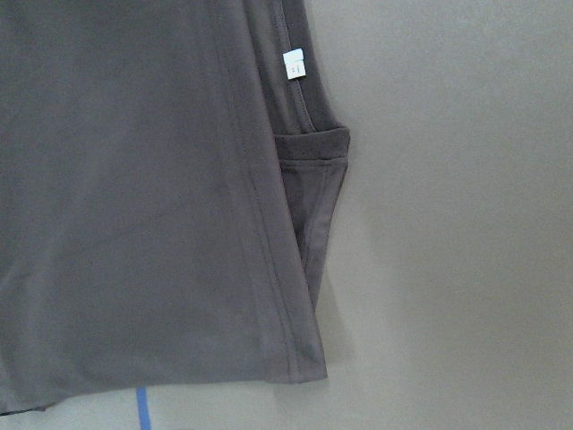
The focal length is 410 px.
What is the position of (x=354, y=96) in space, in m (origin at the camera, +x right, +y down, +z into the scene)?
(0.042, -0.075, 0.263)

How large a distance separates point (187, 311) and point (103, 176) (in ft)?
0.426

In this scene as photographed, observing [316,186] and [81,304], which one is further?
[81,304]

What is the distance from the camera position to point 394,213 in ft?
0.824

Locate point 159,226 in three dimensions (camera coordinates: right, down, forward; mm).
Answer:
(-95, 9, 308)

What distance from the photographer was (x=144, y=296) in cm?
31.0

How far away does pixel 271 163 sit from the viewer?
0.276 metres

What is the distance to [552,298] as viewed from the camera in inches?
8.67

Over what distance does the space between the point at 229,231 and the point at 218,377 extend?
101 millimetres

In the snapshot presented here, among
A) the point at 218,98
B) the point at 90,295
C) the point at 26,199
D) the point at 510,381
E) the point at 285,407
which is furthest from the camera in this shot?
the point at 26,199

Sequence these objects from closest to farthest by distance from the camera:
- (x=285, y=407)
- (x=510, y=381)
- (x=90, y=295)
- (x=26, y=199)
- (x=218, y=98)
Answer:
(x=510, y=381) → (x=285, y=407) → (x=218, y=98) → (x=90, y=295) → (x=26, y=199)

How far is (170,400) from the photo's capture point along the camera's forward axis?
29.9cm

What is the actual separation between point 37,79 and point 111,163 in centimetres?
11.7

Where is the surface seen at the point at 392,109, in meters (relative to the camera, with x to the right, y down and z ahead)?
(0.065, -0.064, 0.255)

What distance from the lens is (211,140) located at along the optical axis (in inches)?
11.64

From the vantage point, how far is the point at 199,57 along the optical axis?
0.302 meters

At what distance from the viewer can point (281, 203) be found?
0.274 m

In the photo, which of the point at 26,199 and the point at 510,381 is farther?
the point at 26,199

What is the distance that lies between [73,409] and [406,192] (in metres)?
0.311

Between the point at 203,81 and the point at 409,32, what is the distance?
14.4cm

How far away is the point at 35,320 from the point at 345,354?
268 millimetres

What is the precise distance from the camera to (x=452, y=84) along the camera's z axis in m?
0.243
